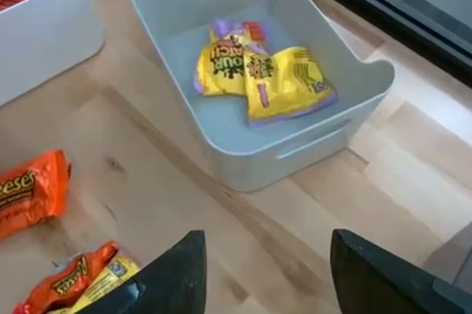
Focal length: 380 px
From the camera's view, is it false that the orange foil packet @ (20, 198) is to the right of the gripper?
yes

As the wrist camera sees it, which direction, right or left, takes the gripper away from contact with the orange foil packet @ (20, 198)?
right

